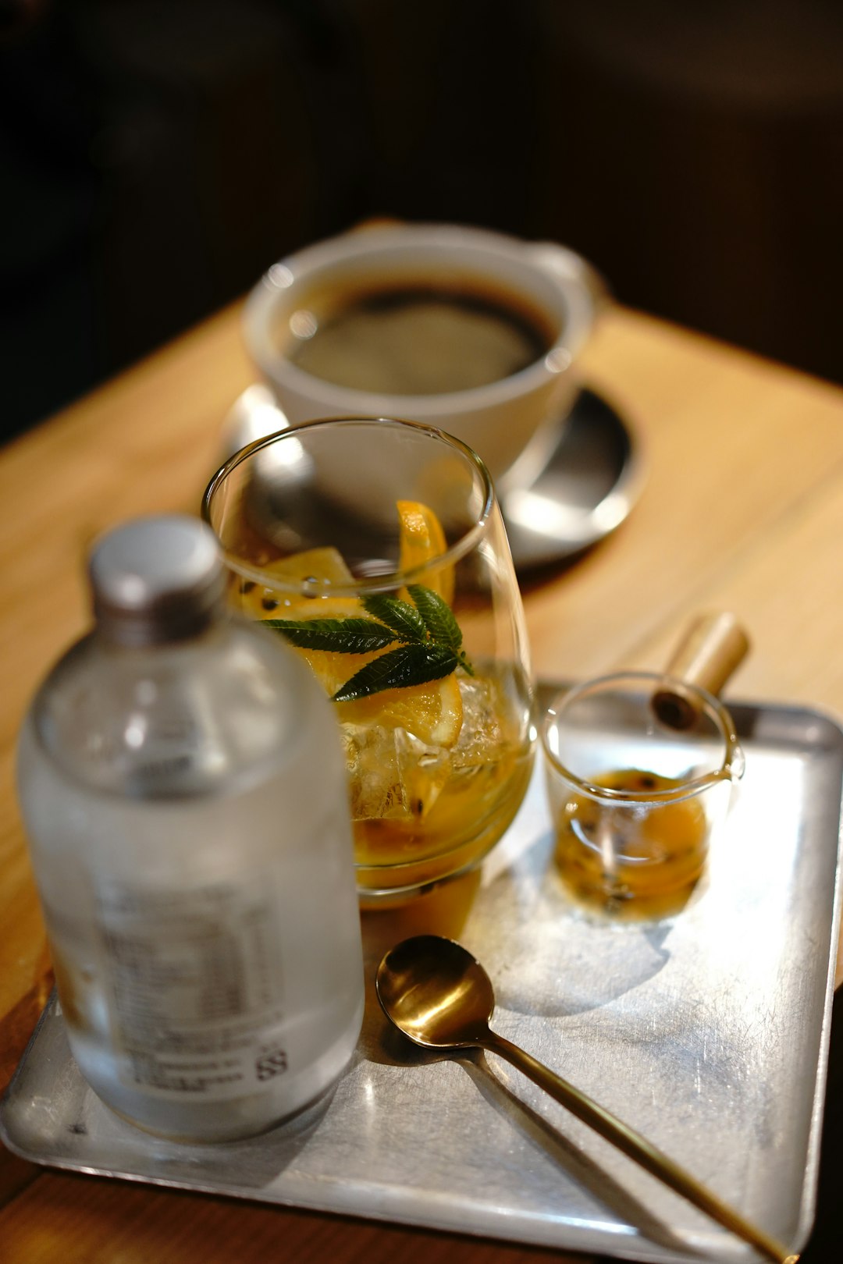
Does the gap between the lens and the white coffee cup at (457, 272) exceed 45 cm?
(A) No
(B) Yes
B
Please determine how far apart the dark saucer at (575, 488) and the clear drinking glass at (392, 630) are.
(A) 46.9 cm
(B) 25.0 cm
B
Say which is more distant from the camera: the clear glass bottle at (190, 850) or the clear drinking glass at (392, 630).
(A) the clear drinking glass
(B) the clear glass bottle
A
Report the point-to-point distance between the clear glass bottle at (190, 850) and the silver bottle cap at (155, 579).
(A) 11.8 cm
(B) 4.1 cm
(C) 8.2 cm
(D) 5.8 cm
D
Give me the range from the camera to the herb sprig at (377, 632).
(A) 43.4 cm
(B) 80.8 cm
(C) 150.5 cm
A
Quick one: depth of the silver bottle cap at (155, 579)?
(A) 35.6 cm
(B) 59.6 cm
A
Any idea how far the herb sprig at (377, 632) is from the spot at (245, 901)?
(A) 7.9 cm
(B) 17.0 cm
A
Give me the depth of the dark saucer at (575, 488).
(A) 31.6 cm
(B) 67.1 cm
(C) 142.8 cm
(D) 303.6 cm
B
